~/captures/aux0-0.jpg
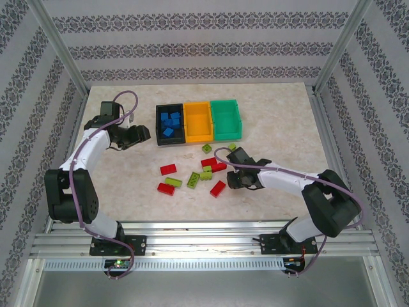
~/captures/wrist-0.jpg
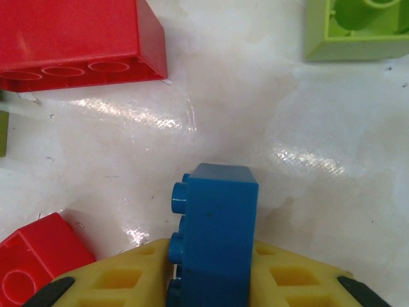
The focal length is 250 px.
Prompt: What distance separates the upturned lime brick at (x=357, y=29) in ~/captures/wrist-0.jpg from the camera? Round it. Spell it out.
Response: eight centimetres

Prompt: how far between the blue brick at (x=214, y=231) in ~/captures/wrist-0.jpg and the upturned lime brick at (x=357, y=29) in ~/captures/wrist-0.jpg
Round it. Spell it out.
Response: eight centimetres

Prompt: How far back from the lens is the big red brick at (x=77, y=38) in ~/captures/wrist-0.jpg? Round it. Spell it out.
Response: seven centimetres

